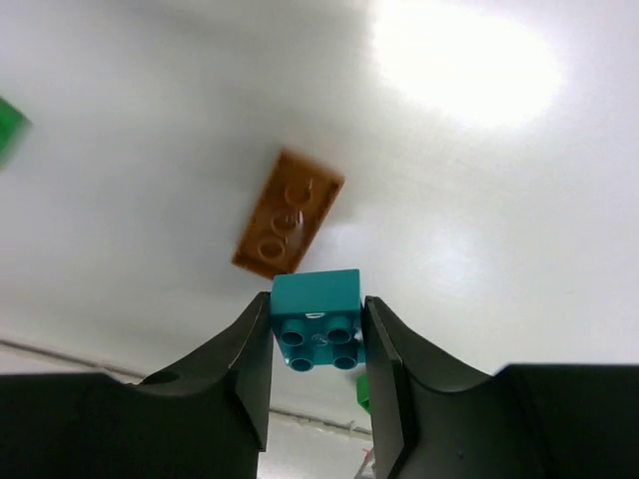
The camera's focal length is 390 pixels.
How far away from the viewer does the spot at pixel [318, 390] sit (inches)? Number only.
10.0
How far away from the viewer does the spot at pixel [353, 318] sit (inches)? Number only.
4.9
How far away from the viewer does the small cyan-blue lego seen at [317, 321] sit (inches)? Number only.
4.9
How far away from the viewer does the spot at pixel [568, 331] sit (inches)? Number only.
9.1
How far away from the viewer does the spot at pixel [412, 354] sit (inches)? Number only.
3.4
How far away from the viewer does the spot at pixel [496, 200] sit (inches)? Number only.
7.7
